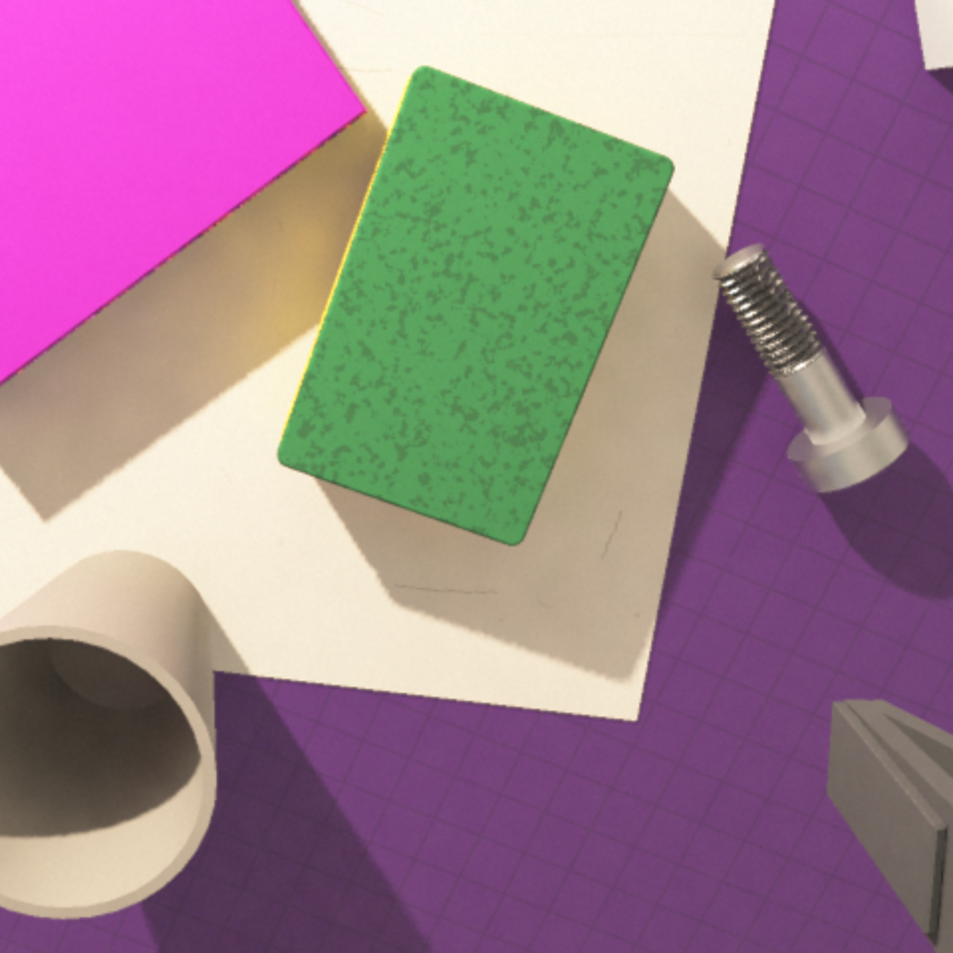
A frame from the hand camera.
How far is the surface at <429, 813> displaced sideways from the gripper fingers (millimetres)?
18 millimetres to the right
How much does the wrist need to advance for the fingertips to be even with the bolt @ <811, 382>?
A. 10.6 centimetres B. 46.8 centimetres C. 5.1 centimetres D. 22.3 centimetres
D
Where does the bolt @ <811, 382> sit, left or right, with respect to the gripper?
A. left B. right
B
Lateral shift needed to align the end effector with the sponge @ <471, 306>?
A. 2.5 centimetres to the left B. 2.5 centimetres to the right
B
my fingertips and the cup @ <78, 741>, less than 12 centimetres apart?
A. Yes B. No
B
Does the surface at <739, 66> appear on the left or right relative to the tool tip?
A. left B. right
B
